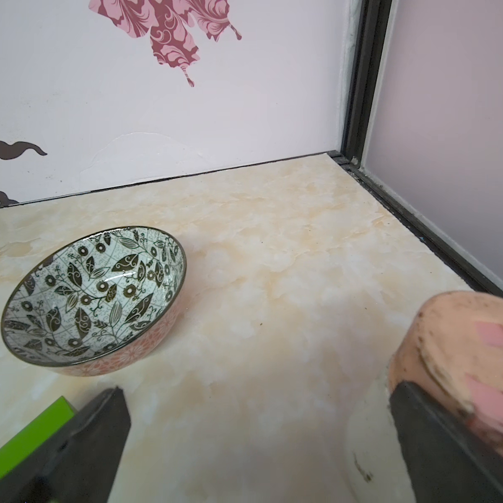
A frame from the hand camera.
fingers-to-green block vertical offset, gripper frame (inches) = 3 down
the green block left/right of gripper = left
